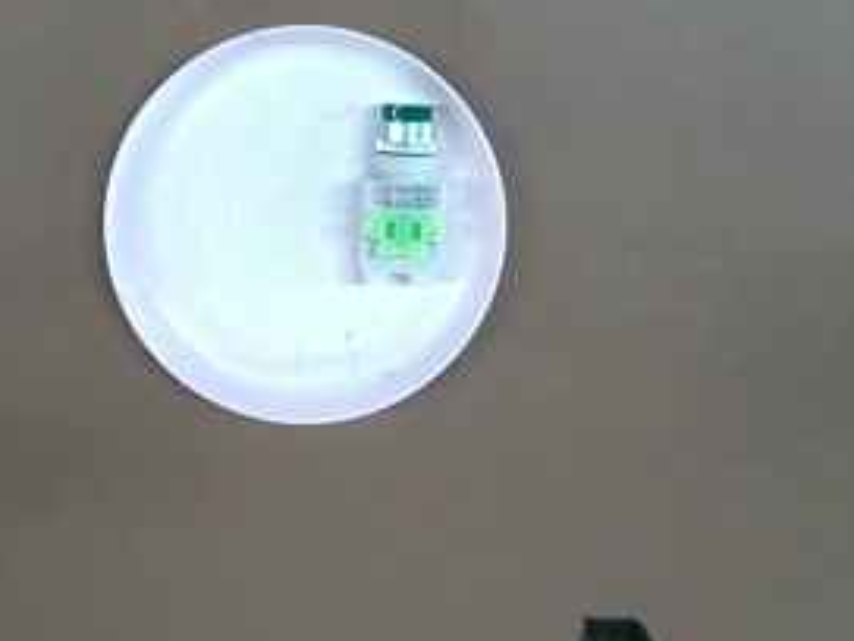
Q1. Can the hand, opened 300 mm, get around the white plate near (237,190)?
A1. Yes.

Q2. What distance separates the small white-and-green component near (403,193) from the camera? No need to be exact.
A2. Around 545 mm.

Q3. Distance of the small white-and-green component near (403,193) relative to the white plate near (237,190)? No need to be exact.
A3. Around 80 mm.

